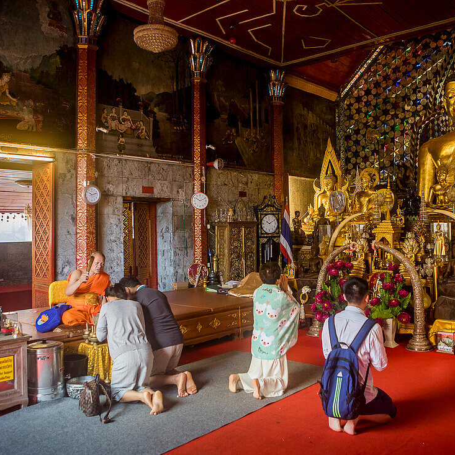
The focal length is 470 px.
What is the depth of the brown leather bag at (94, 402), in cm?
369.5
